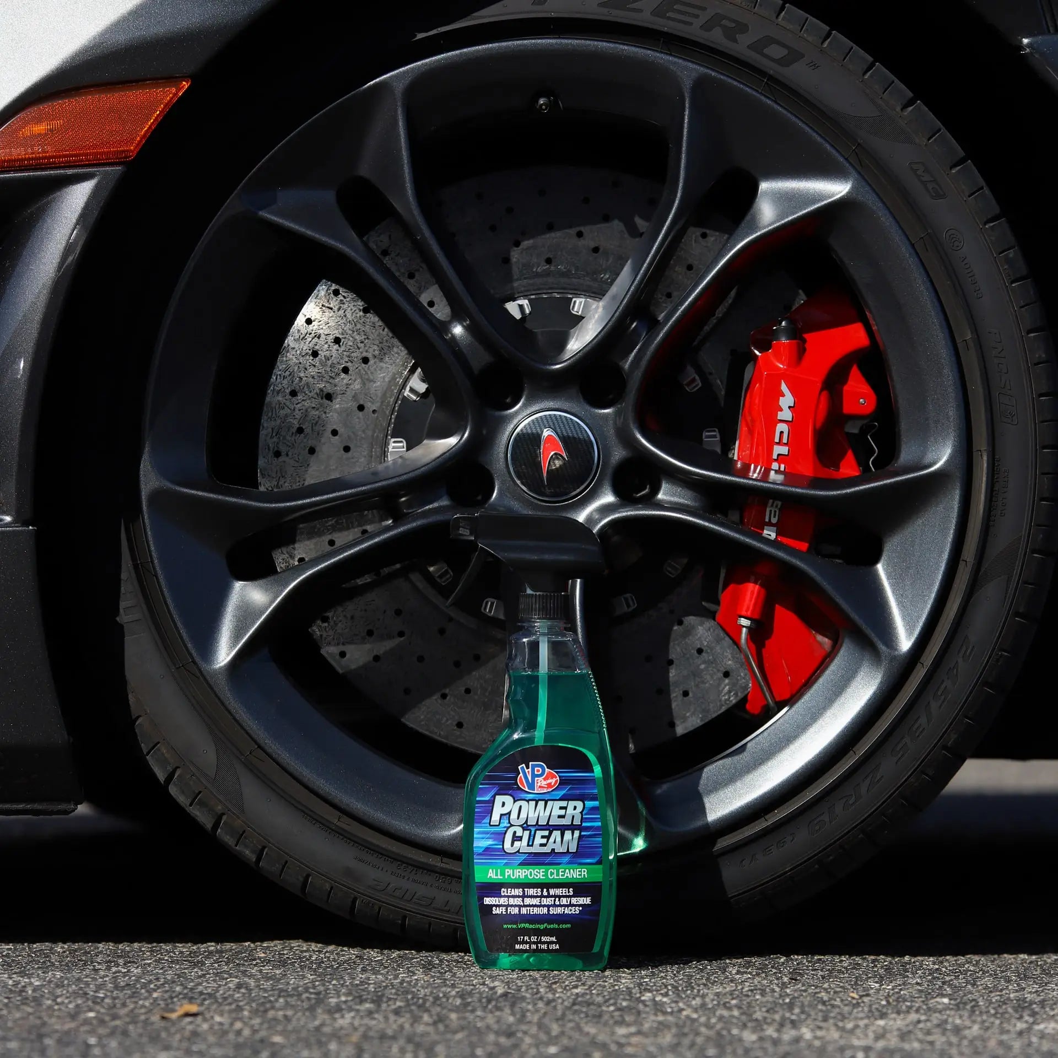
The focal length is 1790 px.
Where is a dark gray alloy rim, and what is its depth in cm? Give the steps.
Pixel: (554, 377)
Edges: (147, 440), (960, 383)
Span in pixels = sqrt((960 - 147)**2 + (440 - 383)**2) = 815 px
True span ~ 51.1 cm
Depth = focal length * true span / span in pixels = 1790 * 51.1 / 815 = 112.2 cm
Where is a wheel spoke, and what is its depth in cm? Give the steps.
Pixel: (824, 495)
Edges: (640, 448), (951, 492)
Span in pixels = sqrt((951 - 640)**2 + (492 - 448)**2) = 314 px
True span ~ 19.6 cm
Depth = focal length * true span / span in pixels = 1790 * 19.6 / 314 = 111.7 cm
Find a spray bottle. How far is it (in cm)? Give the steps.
Pixel: (541, 768)
Edges: (538, 517), (544, 968)
Span in pixels = sqrt((544 - 538)**2 + (968 - 517)**2) = 451 px
True span ~ 26.6 cm
Depth = focal length * true span / span in pixels = 1790 * 26.6 / 451 = 105.6 cm
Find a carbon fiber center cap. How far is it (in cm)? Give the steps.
Pixel: (552, 456)
Edges: (517, 425), (587, 486)
Span in pixels = sqrt((587 - 517)**2 + (486 - 425)**2) = 93 px
True span ~ 5.8 cm
Depth = focal length * true span / span in pixels = 1790 * 5.8 / 93 = 111.6 cm
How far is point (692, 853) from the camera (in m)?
1.097
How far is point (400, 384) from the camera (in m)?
1.173
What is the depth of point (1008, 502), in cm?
109.7
